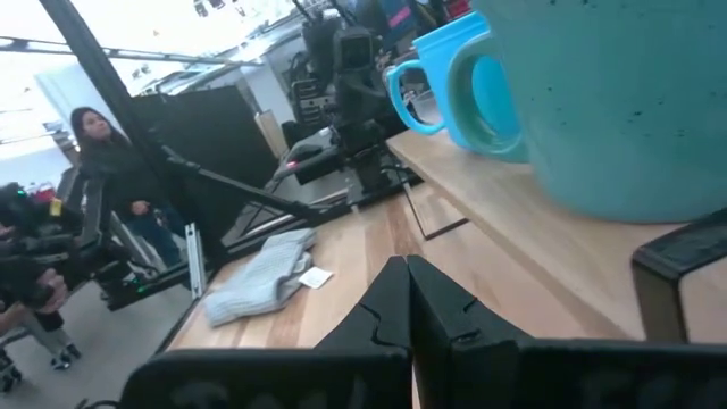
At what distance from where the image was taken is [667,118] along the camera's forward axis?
0.372ft

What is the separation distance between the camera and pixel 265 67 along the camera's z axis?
4.864m

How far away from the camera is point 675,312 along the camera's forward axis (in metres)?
0.072

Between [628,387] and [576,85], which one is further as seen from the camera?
[576,85]

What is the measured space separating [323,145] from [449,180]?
0.895 meters

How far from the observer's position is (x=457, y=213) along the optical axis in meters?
0.531

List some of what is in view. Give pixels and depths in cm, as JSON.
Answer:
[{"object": "teal mug", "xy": [625, 103], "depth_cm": 11.7}]

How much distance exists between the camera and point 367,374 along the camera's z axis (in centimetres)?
3.5

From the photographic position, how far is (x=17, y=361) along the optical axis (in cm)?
322.1

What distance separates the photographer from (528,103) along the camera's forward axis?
0.482 feet

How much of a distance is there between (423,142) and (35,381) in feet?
12.708

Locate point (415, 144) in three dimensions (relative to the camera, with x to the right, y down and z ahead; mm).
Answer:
(52, -62, 374)

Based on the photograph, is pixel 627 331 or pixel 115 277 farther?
pixel 115 277

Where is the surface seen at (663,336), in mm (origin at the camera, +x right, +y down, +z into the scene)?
(66, 29, 80)

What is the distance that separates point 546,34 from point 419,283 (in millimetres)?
98

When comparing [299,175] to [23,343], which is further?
[23,343]

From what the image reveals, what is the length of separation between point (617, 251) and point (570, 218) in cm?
3.0

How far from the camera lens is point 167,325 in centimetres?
277.7
